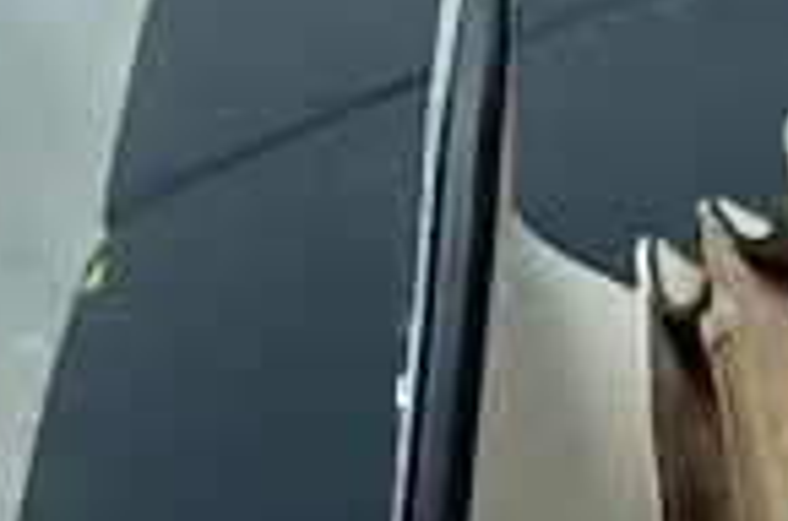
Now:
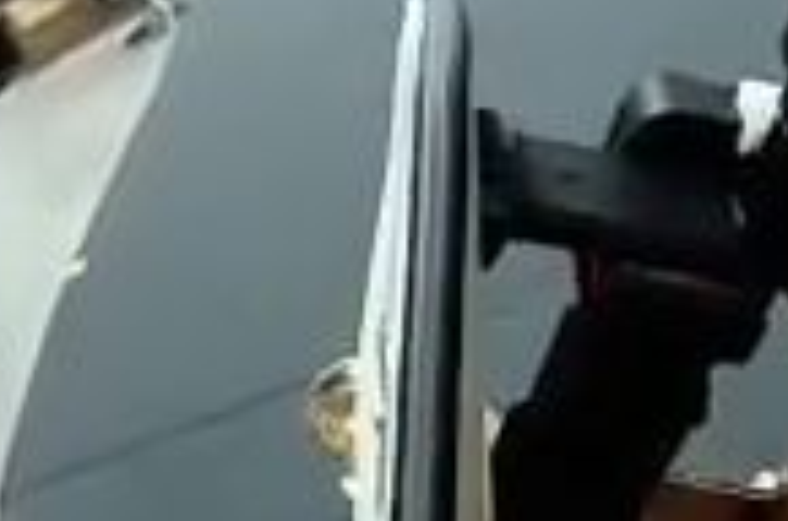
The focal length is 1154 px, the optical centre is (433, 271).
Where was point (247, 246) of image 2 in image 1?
out of view
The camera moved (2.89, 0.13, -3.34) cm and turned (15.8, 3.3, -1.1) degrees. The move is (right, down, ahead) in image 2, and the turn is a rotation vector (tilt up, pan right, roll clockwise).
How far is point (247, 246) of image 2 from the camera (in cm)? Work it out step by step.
Same point in image 1: out of view, so can't triangulate
Estimated depth ≈ 67.7 cm
